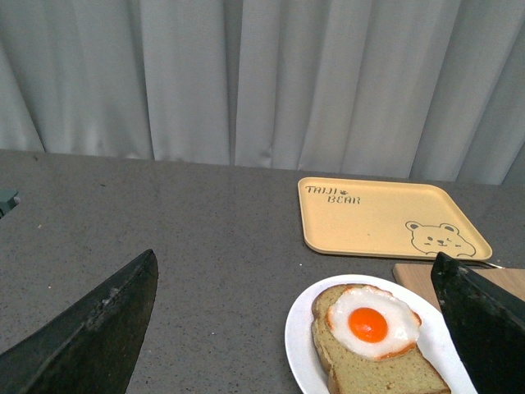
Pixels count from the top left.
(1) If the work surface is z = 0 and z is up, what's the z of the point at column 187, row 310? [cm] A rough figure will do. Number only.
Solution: 0
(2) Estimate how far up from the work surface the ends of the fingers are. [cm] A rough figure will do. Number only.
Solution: 27
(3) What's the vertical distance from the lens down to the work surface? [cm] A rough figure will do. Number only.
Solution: 34
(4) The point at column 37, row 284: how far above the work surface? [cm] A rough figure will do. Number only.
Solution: 0
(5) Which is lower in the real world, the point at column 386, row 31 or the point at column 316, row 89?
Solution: point at column 316, row 89
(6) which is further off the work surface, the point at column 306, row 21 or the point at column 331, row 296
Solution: point at column 306, row 21
